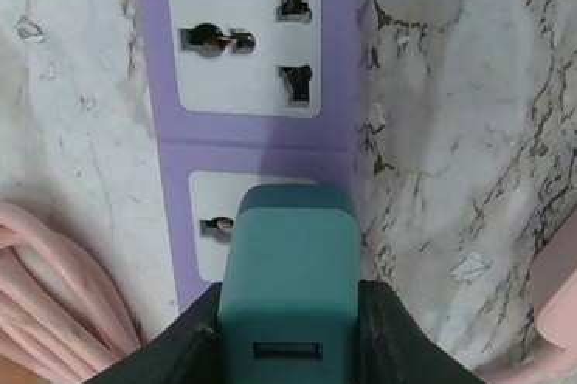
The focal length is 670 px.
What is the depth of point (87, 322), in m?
0.223
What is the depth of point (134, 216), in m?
0.214
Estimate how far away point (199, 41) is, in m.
0.144
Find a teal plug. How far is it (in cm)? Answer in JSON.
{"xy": [287, 305], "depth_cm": 11.8}
